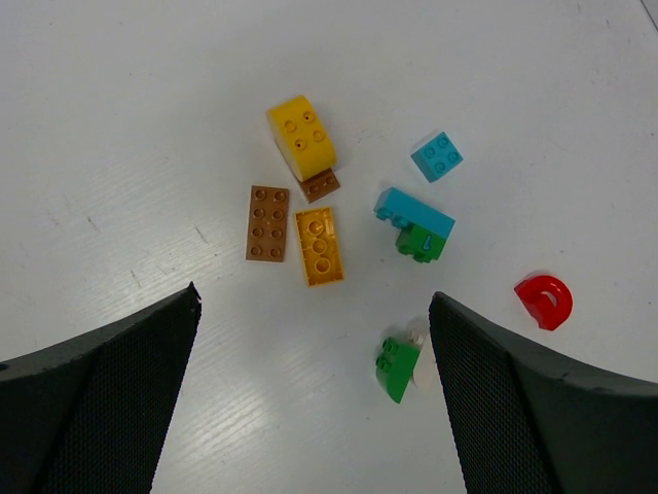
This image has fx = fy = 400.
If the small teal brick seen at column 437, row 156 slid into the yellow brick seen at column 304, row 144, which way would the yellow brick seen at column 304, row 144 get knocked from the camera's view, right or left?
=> left
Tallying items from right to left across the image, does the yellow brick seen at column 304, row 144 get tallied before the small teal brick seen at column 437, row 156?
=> no
